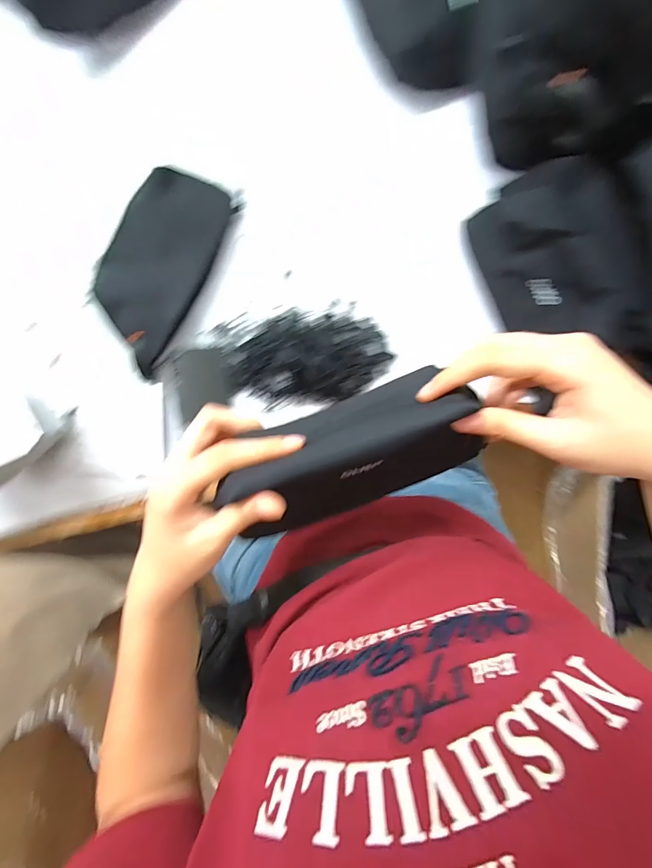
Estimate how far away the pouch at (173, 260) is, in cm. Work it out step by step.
Edges: (227, 191), (139, 369)
True size ≈ 20.1 cm
Apparent size = √((227 - 139)² + (369 - 191)²) = 199 px
Focal length ≈ 370 px
Depth = focal length · true size / apparent size = 370 · 20.1 / 199 = 37.4 cm
